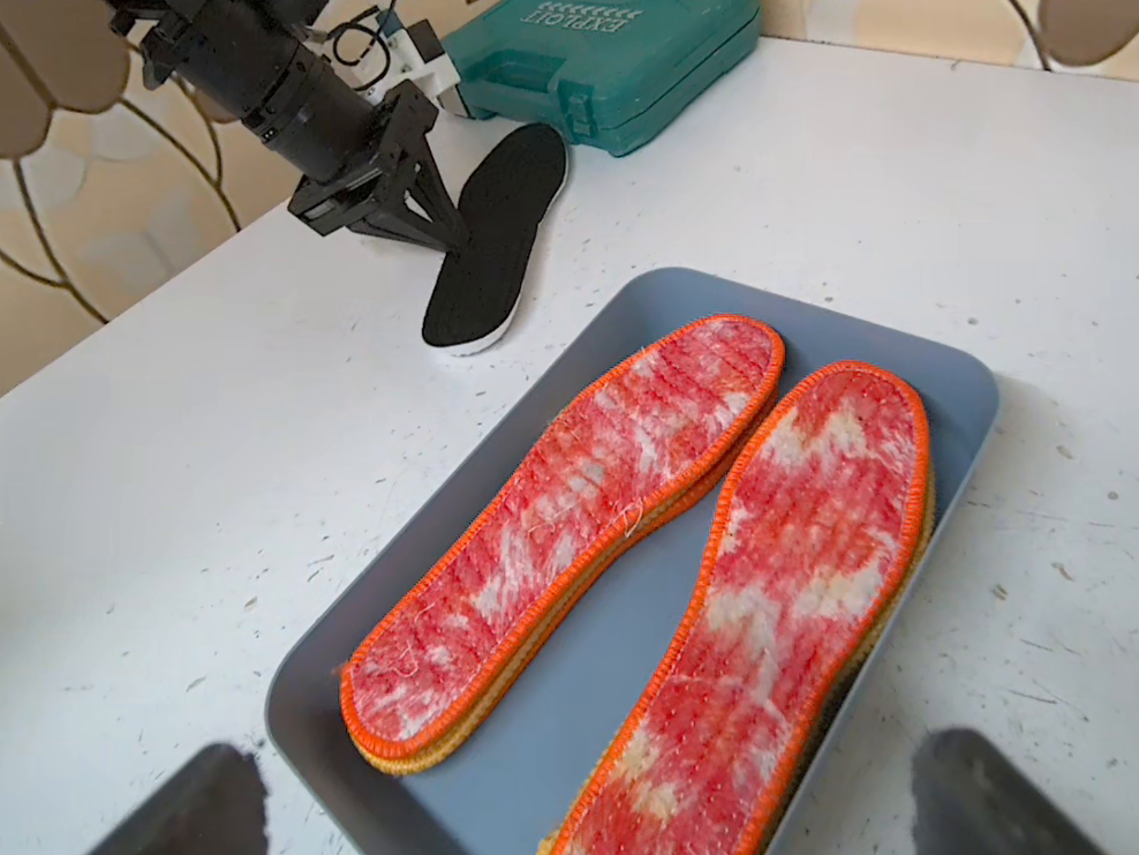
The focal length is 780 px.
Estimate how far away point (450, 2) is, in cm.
80.3
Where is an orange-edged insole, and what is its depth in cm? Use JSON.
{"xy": [822, 523], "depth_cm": 29.5}
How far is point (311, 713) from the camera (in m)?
0.306
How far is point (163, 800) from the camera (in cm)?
8.3
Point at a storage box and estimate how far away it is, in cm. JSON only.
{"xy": [598, 47], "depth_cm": 59.3}
